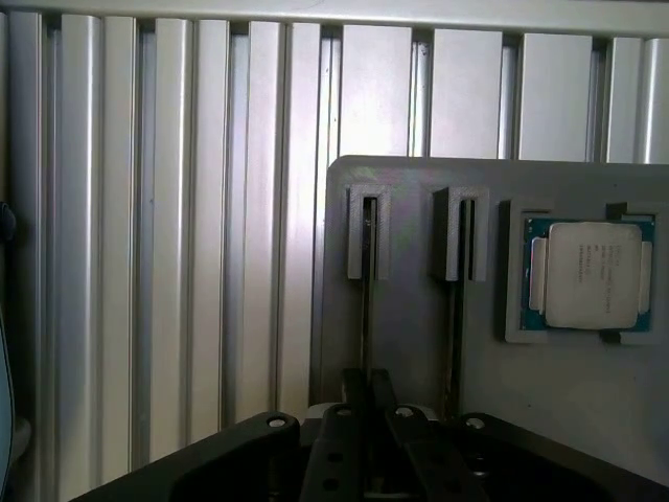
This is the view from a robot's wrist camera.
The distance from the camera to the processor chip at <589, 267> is one hundred sixty-one millimetres.
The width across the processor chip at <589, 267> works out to fifty millimetres.
